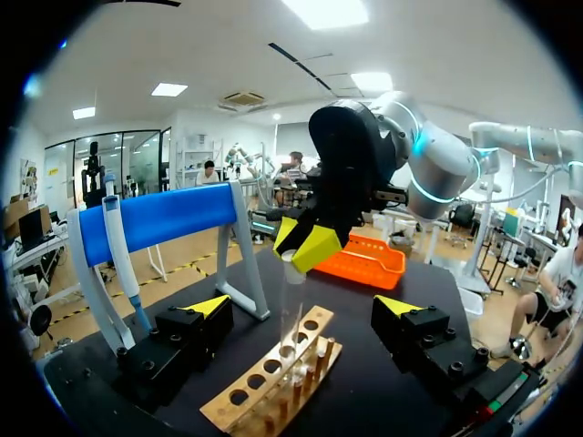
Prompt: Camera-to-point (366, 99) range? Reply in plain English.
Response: Point (366, 99) appears at a camera distance of 3.02 m.

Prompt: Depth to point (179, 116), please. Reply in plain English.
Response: Point (179, 116) is at a depth of 3.39 m.

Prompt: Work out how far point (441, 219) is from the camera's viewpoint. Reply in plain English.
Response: The camera's distance to point (441, 219) comes out to 1.43 m.

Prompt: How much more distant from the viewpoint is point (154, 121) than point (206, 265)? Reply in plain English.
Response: The depth of point (154, 121) exceeds that of point (206, 265) by 1.79 m.

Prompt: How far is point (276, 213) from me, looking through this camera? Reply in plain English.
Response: Point (276, 213) has a depth from the camera of 2.06 m.

